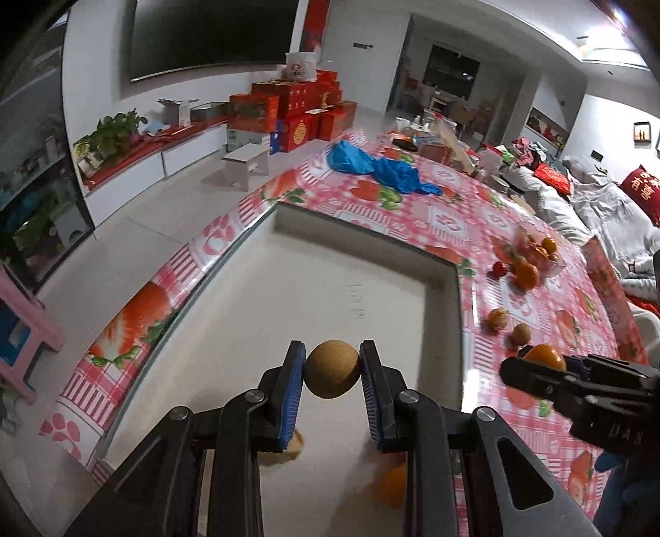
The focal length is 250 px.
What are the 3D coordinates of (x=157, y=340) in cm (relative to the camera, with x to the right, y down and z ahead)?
(-14.4, 4.8, 17.1)

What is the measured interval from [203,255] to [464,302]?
0.933ft

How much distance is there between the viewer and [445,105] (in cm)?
369.4

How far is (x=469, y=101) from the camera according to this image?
364.7 cm

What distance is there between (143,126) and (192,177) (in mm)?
524

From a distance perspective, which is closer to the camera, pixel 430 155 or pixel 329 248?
pixel 329 248

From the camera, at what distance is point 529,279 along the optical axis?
0.290 metres

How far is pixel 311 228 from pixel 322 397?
19.9cm

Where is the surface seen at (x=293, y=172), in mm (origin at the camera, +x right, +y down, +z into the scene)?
(-55, -154, 330)

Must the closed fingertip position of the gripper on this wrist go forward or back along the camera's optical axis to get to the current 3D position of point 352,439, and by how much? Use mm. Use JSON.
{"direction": "forward", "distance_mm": 23}

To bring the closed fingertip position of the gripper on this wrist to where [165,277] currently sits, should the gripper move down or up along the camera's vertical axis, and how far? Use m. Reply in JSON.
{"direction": "up", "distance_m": 0.039}

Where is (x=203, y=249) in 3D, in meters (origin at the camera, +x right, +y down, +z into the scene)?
(-0.121, -0.031, 0.217)

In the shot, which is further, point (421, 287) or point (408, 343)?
point (421, 287)

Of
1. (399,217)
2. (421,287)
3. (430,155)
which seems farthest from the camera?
(430,155)

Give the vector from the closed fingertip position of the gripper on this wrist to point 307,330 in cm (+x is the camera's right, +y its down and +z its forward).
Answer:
(-2.0, 0.5, 7.6)

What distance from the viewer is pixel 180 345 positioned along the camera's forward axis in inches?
6.37

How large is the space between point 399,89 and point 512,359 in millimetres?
5587

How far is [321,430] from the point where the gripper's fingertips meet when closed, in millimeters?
71

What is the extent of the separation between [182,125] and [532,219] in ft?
6.279

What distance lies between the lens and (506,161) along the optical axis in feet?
5.949

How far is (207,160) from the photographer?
152.0 cm

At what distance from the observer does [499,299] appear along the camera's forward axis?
283 millimetres

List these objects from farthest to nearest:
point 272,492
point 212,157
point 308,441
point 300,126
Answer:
point 300,126 → point 212,157 → point 308,441 → point 272,492

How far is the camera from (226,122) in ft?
4.881

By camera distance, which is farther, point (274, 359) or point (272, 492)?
point (274, 359)

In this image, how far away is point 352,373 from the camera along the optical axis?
0.107 m

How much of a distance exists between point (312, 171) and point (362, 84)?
14.907 ft
